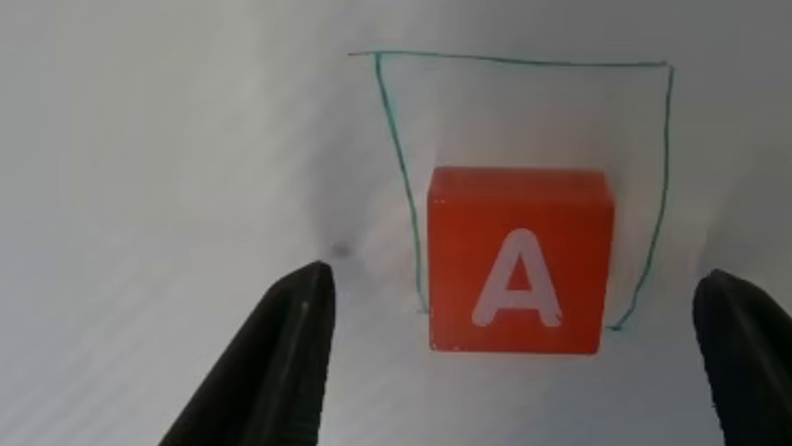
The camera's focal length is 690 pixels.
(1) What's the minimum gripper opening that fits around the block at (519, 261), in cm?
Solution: 3
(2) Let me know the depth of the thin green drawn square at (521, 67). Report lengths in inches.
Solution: 4
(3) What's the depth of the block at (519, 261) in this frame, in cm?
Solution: 11
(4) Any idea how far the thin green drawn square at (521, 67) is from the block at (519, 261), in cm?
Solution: 3
